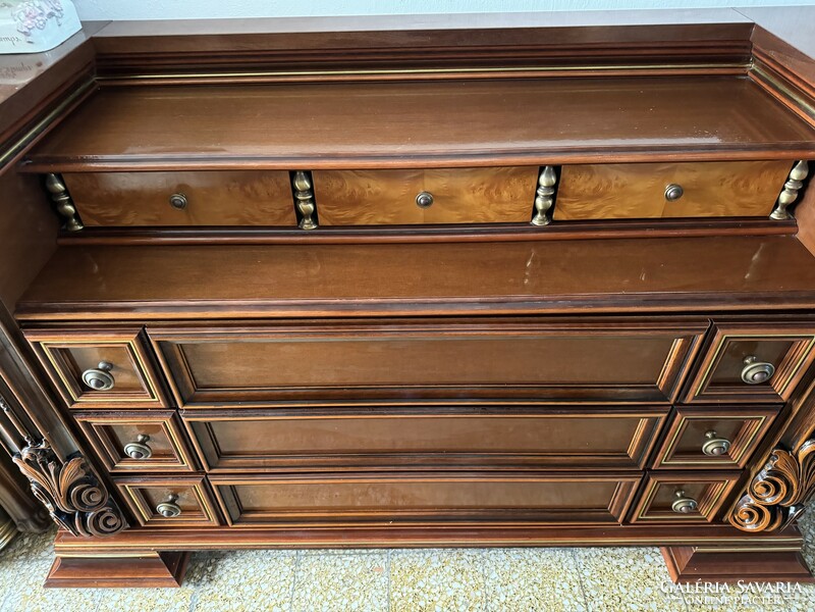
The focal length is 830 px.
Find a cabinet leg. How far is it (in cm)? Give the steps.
Pixel: (119, 570)
Edges: (48, 574), (185, 567)
Size in pixels = sqrt((185 - 48)^2 + (574 - 567)^2) = 137 px
True size ≈ 29.6 cm
Distance from the camera = focal length * true size / size in pixels = 830 * 29.6 / 137 = 179.3 cm
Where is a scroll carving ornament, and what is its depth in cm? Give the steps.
Pixel: (69, 492)
Edges: (22, 449), (116, 532)
Size in pixels = sqrt((116 - 22)^2 + (532 - 449)^2) = 125 px
True size ≈ 23.7 cm
Distance from the camera = focal length * true size / size in pixels = 830 * 23.7 / 125 = 157.4 cm
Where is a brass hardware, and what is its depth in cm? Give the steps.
Pixel: (791, 191)
Edges: (776, 219), (804, 160)
Size in pixels = sqrt((804 - 776)^2 + (219 - 160)^2) = 65 px
True size ≈ 10.9 cm
Distance from the camera = focal length * true size / size in pixels = 830 * 10.9 / 65 = 139.2 cm
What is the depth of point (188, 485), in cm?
161.1
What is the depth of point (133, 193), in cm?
140.1
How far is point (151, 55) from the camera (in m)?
1.525
